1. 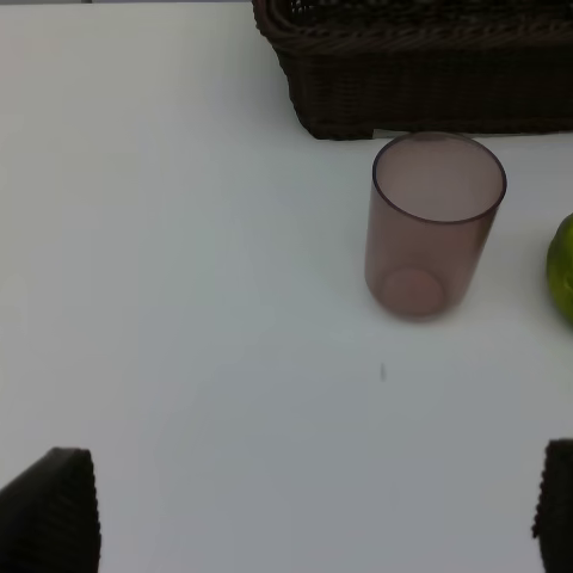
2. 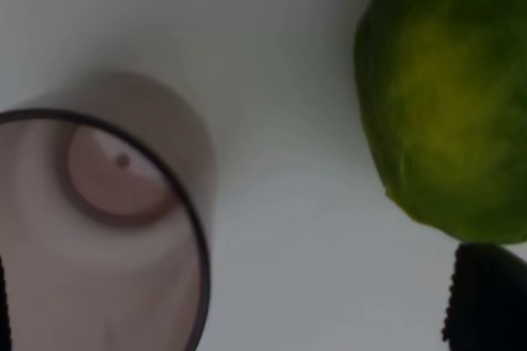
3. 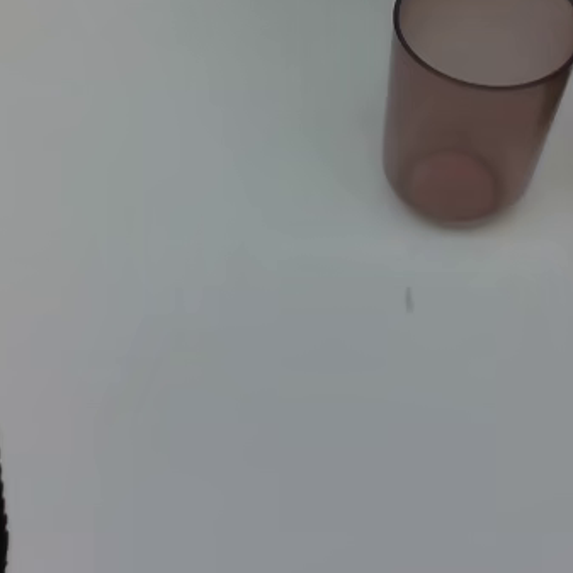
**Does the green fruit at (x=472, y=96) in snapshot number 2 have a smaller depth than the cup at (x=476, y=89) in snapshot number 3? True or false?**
true

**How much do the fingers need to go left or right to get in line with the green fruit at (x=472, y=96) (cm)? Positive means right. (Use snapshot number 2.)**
+5.8

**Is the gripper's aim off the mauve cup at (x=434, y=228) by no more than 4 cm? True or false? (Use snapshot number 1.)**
false

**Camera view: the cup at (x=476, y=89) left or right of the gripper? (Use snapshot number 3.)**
right

